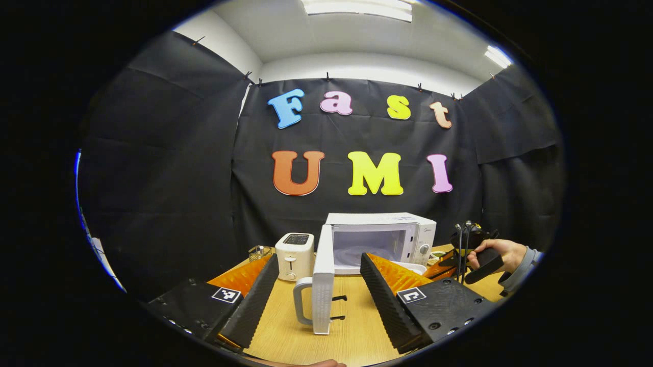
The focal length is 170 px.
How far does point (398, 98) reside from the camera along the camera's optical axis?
37.58 inches

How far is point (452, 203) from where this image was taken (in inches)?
33.39

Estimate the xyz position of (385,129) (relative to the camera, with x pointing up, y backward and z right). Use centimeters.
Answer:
(41.2, -94.1, 39.4)

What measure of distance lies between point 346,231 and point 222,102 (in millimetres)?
1045

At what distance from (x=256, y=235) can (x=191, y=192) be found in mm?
473

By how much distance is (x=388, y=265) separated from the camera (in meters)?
0.114

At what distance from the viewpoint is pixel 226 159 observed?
81.6cm

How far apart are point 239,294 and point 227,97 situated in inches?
44.89

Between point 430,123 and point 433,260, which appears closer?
point 433,260

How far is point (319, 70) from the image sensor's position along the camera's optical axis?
1.002m

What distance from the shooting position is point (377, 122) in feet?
3.105

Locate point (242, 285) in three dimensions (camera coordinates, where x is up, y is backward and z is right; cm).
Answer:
(-7.7, -8.1, -5.6)

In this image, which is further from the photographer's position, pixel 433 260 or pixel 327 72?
pixel 327 72

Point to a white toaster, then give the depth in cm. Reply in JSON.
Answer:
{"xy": [294, 248], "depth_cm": 46.7}

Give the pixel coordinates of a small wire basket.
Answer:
(259, 252)

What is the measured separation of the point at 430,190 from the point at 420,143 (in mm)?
362

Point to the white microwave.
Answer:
(381,235)

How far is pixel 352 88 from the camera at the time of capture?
0.969 metres

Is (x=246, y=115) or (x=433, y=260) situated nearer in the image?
(x=433, y=260)

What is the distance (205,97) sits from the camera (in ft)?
1.974
